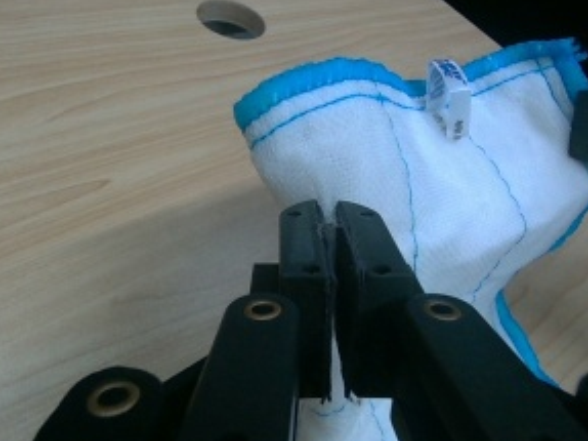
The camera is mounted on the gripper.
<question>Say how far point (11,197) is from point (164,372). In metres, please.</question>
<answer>0.101 metres</answer>
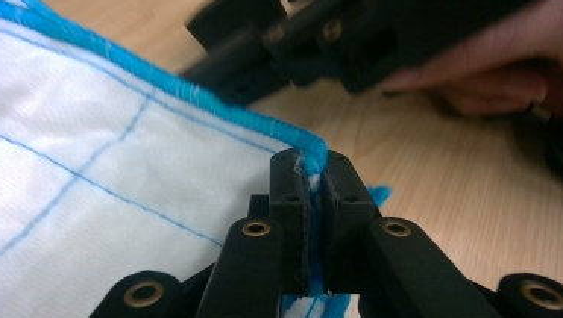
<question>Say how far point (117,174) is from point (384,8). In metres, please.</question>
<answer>0.104 metres</answer>
